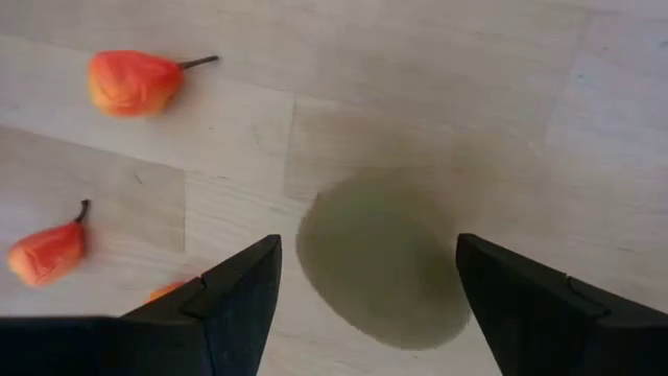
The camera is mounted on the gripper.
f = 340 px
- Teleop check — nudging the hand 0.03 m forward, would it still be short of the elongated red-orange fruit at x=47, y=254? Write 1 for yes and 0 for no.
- 1
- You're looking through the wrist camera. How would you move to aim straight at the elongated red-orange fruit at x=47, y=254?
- 0.164 m left and 0.039 m down should do it.
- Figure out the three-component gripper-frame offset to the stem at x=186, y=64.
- Roughly 0.078 m left, 0.056 m up and 0.066 m forward.
